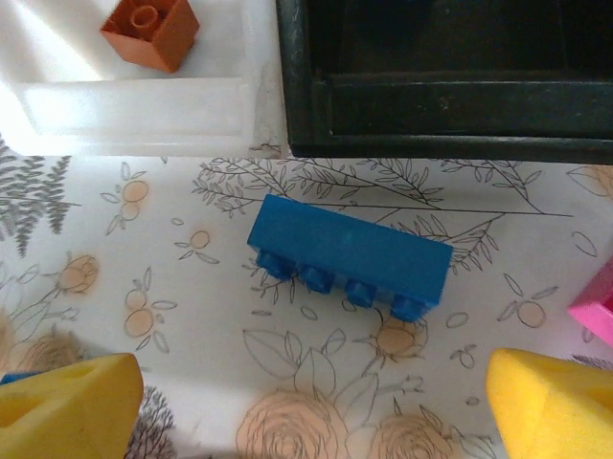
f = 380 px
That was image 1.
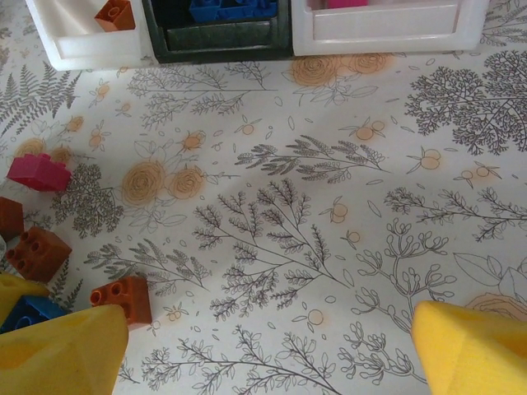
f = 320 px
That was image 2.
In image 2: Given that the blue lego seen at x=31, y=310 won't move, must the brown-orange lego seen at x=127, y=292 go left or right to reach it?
left
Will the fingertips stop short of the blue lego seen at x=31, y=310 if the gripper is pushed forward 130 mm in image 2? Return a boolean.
false
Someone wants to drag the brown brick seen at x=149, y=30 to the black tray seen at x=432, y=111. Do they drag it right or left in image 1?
right
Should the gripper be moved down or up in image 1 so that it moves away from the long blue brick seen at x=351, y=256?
down
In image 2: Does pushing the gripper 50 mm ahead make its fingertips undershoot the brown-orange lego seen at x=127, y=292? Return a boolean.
true
